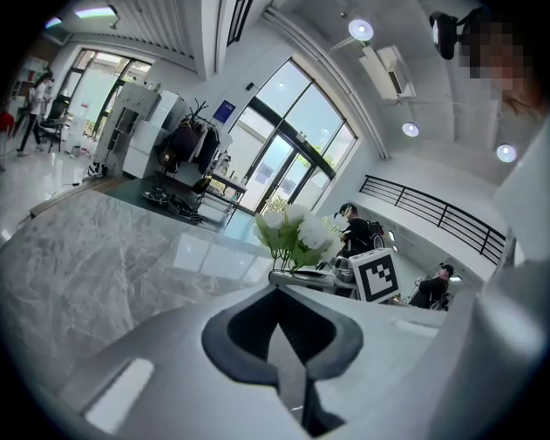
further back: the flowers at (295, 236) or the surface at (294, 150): The surface at (294, 150).
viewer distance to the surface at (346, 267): 0.18 meters.
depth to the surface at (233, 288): 0.35 meters.
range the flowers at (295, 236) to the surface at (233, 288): 0.30 meters.
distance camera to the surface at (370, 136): 3.72 meters.
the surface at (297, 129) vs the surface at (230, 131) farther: The surface at (297, 129).
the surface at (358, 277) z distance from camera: 0.14 meters.
